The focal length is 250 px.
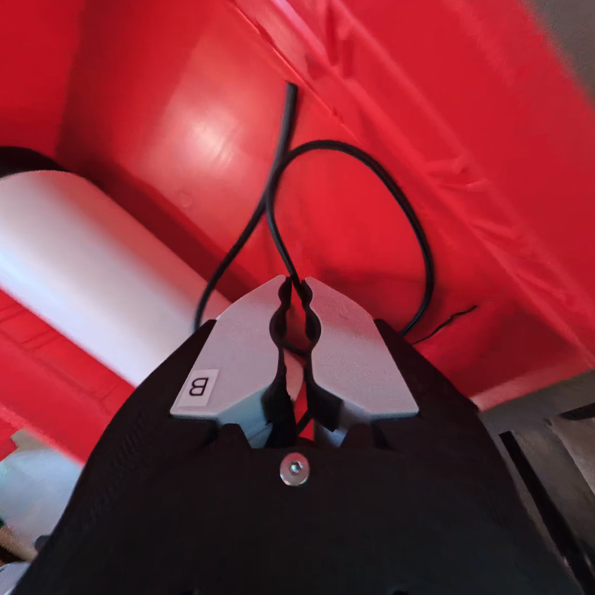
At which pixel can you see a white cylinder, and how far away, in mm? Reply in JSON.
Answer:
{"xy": [80, 264], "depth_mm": 124}

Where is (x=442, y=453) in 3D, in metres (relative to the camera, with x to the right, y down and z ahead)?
(0.032, 0.034, 0.055)

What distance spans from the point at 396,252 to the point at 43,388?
0.698 ft

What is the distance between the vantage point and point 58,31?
0.13 meters

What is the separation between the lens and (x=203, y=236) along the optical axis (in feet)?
0.56

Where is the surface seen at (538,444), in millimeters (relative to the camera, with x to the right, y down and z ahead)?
(944, 578, 979)

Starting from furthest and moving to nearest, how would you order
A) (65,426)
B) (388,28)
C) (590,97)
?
(65,426) → (590,97) → (388,28)

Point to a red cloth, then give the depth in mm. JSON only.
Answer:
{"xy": [418, 129], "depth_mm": 69}

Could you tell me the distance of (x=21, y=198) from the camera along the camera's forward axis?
12.2cm

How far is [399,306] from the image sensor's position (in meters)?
0.16

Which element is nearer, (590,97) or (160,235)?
(590,97)

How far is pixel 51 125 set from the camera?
6.06 inches

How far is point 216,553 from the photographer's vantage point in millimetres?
40

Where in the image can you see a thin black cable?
(399,199)

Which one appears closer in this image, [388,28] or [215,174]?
[388,28]

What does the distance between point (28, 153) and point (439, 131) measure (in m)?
0.20

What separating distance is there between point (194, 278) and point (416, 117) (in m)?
0.14

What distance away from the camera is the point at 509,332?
12.6 cm

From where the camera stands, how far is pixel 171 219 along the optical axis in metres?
0.17

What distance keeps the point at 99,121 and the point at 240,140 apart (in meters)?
0.09
